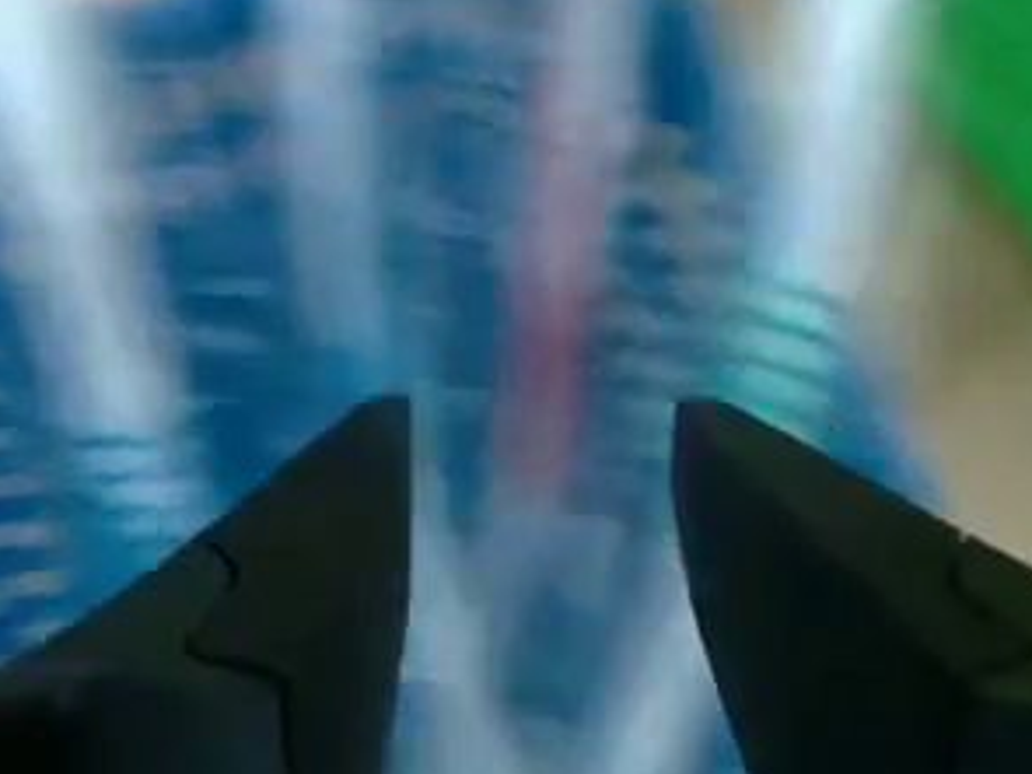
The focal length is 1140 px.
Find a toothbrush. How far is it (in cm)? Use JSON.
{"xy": [29, 103], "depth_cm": 17.5}
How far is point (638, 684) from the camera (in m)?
0.167
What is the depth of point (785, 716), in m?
0.080
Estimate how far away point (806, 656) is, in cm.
7.6
